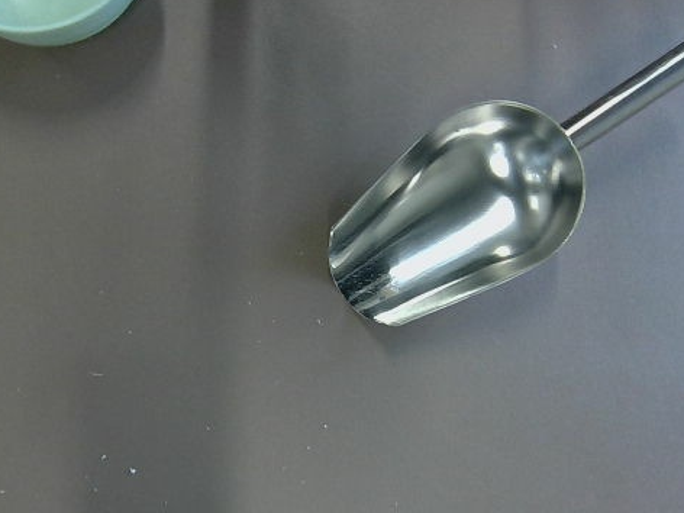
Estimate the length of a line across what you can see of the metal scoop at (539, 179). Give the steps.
Real size ≈ 8.3 cm
Edges: (488, 102), (572, 228)
Size in the image = √((572 - 488)² + (228 - 102)²) = 151 px
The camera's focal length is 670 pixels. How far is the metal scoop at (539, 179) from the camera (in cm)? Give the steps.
Depth = focal length · real size / size in the image = 670 · 8.3 / 151 = 36.8 cm
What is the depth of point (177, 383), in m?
0.40
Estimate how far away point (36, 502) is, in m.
0.40
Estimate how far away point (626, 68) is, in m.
0.41
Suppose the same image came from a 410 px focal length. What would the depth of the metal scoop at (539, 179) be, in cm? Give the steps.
Depth = focal length · real size / size in the image = 410 · 8.3 / 151 = 22.5 cm
